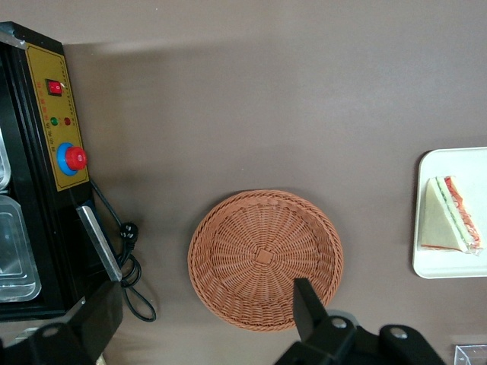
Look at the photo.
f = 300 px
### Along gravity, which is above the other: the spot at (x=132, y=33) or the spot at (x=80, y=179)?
spot at (x=80, y=179)

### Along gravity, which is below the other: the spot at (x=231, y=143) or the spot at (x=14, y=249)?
spot at (x=231, y=143)

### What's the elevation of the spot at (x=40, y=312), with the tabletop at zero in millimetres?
137

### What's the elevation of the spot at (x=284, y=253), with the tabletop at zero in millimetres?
16

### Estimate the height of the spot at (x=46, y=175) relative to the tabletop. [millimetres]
125

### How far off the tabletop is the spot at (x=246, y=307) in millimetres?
24

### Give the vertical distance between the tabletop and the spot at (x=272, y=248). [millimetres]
15

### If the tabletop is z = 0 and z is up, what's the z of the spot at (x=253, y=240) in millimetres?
15

